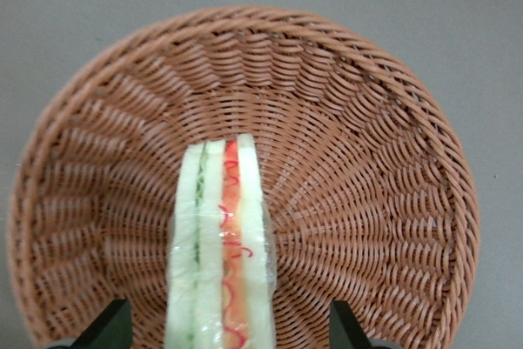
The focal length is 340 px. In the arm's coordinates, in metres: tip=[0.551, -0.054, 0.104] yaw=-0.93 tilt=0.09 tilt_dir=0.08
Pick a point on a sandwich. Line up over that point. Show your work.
Sandwich: at (221, 271)
Going straight down, the gripper lands at: (233, 305)
Error right in the image ≈ -0.005 m
Error up in the image ≈ 0.018 m
Image right, in the arm's axes = (cos(yaw), sin(yaw)) = (cos(-0.93), sin(-0.93)) = (0.598, -0.802)
Image up, in the arm's axes = (-sin(yaw), cos(yaw)) = (0.802, 0.598)
Move = error right · image right + error up · image up = -0.005 · (0.598, -0.802) + 0.018 · (0.802, 0.598) = (0.011, 0.015) m
Target = tip + move = (0.551, -0.054) + (0.011, 0.015) = (0.562, -0.039) m
Length of the move = √(0.011² + 0.015²) = 0.019 m
Already lined up (within 0.02 m)? 0.019 < 0.02, so yes
